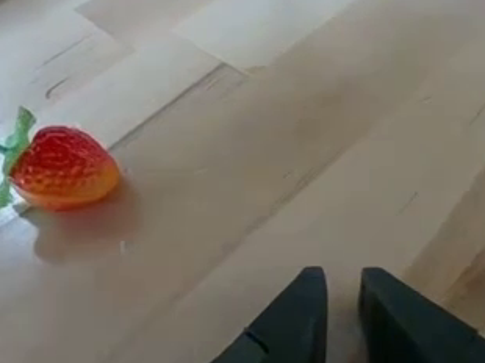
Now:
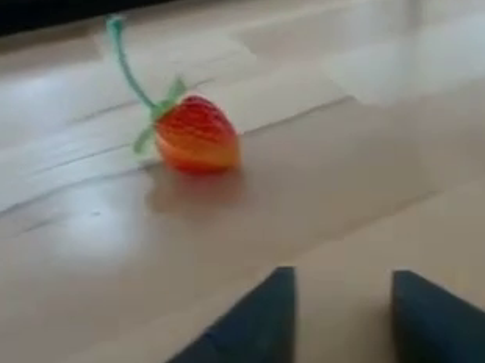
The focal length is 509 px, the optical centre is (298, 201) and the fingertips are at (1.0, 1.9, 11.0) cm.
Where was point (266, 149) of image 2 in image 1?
[148, 153]
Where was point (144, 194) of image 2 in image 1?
[31, 246]
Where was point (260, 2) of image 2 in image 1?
out of view
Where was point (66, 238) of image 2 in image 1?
out of view
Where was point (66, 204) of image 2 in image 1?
out of view
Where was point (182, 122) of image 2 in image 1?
[40, 167]
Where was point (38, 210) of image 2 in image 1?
out of view
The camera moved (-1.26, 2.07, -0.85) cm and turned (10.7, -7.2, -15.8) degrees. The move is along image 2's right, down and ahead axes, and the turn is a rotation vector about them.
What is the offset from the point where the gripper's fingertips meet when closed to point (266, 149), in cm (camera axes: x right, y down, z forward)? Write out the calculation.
Match in image 1: (148, 153)
Lens distortion: small
With the camera's turn undone = (148, 153) rotated by (-10.7, 7.2, 15.8) degrees = (221, 218)
Disparity in y = 218 - 149 = 69 px
Pixels from centre = 218 - 201 = 17 px
Depth = (focal length * move down - pixels from centre * move ahead) / disparity = (509 * 2.07 - 17 * (-0.85)) / 69 = (1053.63 - (-14.45)) / 69 = 1068.08 / 69 = 15.5 cm
Right of the camera = (x - centre x) * depth / focal length = (266 - 298) * 15.5 / 509 = -1.0 cm
Down from the camera = (y - centre y) * depth / focal length = (149 - 201) * 15.5 / 509 = -1.6 cm
From the fingertips = (right, down, depth) - fingertips = (-1.0, -1.6, 15.5) - (1.0, 1.9, 11.0) = (-2.0, -3.5, 4.5) cm
If I closed now, would that point be between the fingertips? no
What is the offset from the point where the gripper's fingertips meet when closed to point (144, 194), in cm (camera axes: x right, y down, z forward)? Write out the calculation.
Match in image 1: (31, 246)
Lens distortion: small
With the camera's turn undone = (31, 246) rotated by (-10.7, 7.2, 15.8) degrees = (88, 274)
Disparity in y = 274 - 194 = 80 px
Pixels from centre = 274 - 201 = 73 px
Depth = (focal length * move down - pixels from centre * move ahead) / disparity = (509 * 2.07 - 73 * (-0.85)) / 80 = (1053.63 - (-62.05)) / 80 = 1115.68 / 80 = 13.9 cm
Right of the camera = (x - centre x) * depth / focal length = (144 - 298) * 13.9 / 509 = -4.2 cm
Down from the camera = (y - centre y) * depth / focal length = (194 - 201) * 13.9 / 509 = -0.2 cm
From the fingertips = (right, down, depth) - fingertips = (-4.2, -0.2, 13.9) - (1.0, 1.9, 11.0) = (-5.2, -2.1, 2.9) cm
If I closed now, would that point be between the fingertips? no
